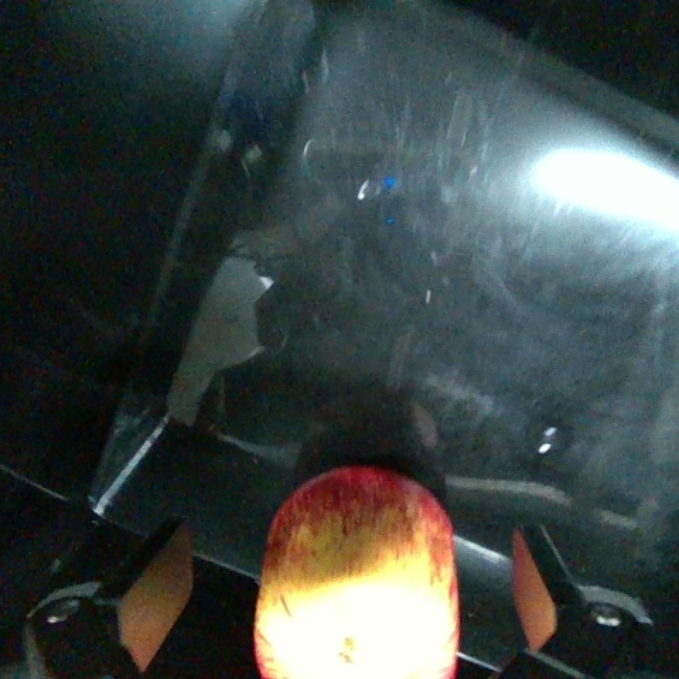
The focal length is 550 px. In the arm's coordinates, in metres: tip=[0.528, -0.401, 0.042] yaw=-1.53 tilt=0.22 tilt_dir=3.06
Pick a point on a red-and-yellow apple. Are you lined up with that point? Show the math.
Red-and-yellow apple: pixel (357, 579)
Going straight down, the gripper lands at: (352, 552)
Error right in the image ≈ 0.002 m
Error up in the image ≈ 0.000 m
Image right, in the arm's axes = (cos(yaw), sin(yaw)) = (cos(-1.53), sin(-1.53)) = (0.041, -0.999)
Image up, in the arm's axes = (-sin(yaw), cos(yaw)) = (0.999, 0.041)
Move = error right * image right + error up * image up = 0.002 * (0.041, -0.999) + 0.000 * (0.999, 0.041) = (0.000, -0.002) m
New position = tip + move = (0.528, -0.401) + (0.000, -0.002) = (0.528, -0.403) m
Distance to move = sqrt(0.000^2 + (-0.002)^2) = 0.002 m
Lined up (within 0.02 m)? 0.002 < 0.02, so yes
